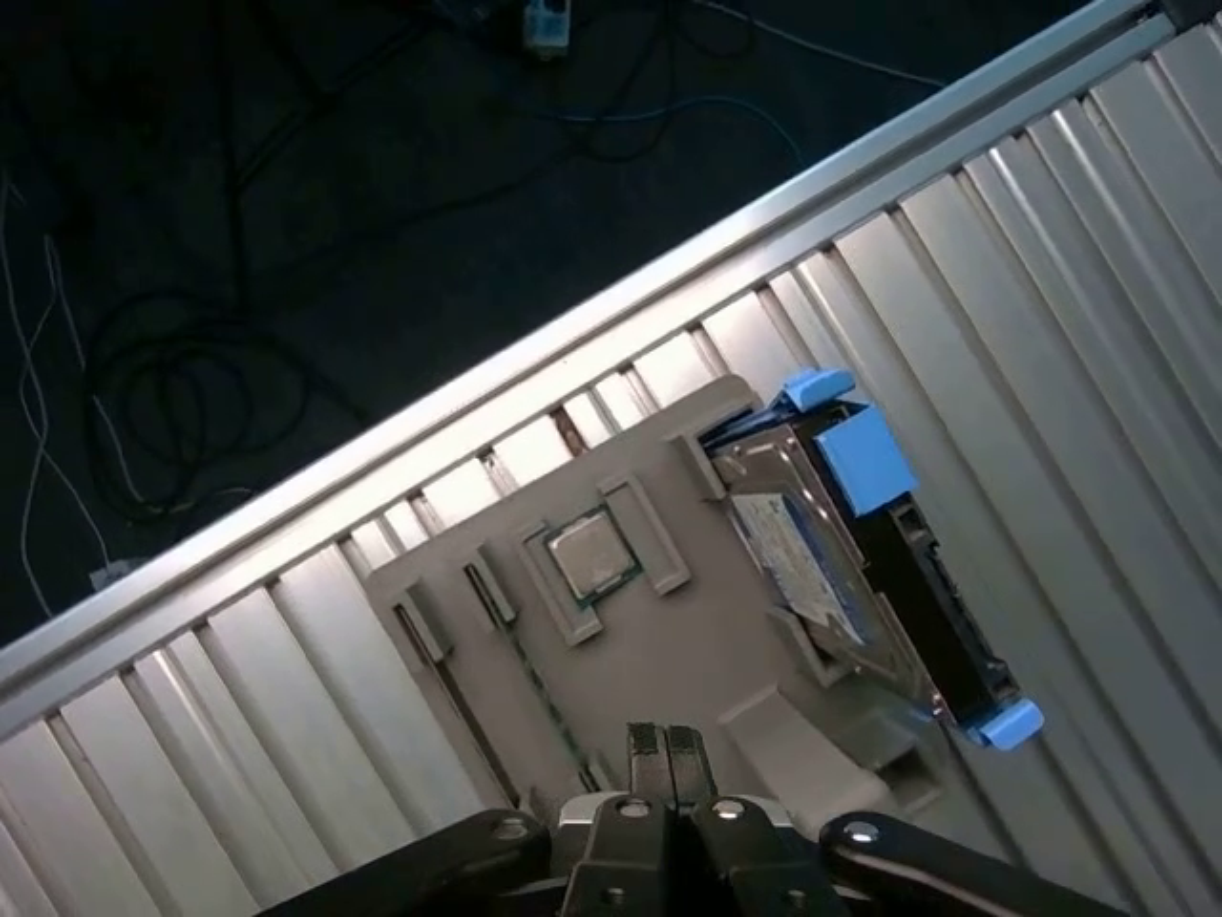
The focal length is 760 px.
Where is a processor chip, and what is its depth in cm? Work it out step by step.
Pixel: (592, 554)
Opposite edges: (573, 523), (611, 589)
Span in pixels = sqrt((611 - 573)**2 + (589 - 523)**2) = 76 px
Real span ~ 3.6 cm
Distance from the camera = focal length * real span / span in pixels = 760 * 3.6 / 76 = 36.0 cm
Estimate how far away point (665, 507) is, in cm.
35.9
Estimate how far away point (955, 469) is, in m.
0.38
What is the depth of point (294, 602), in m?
0.36
